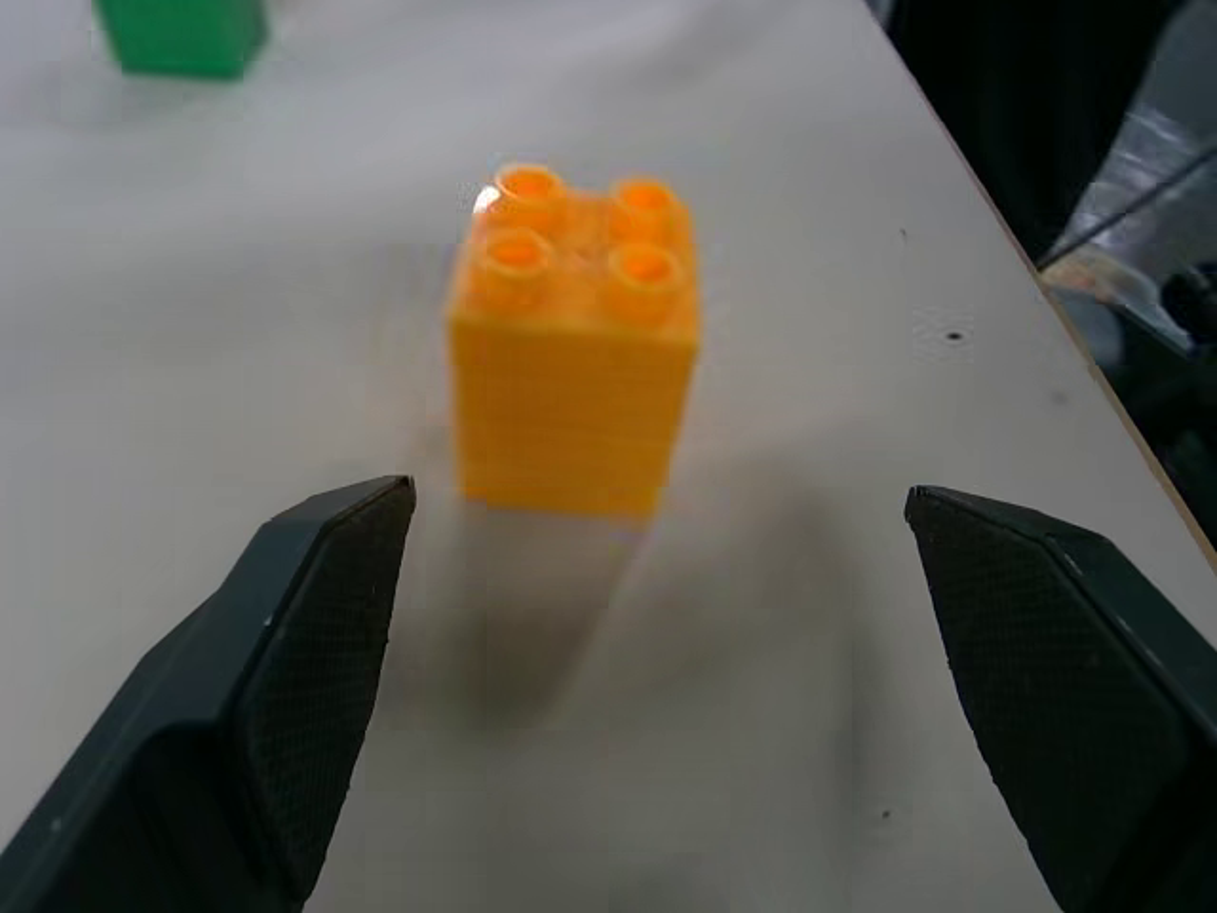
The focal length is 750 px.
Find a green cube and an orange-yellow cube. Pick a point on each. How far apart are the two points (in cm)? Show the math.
Green cube: pixel (210, 38), depth ≈ 20.4 cm
Orange-yellow cube: pixel (573, 303), depth ≈ 10.0 cm
Offset across the image ≈ 14.2 cm
Depth offset = 20.4 − 10.0 = 10.4 cm
Distance = √(offset across the image² + depth offset²) = √(14.2² + 10.4²) = 17.6 cm
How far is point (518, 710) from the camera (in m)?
0.103
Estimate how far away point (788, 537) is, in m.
0.122
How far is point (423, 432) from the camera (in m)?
0.131
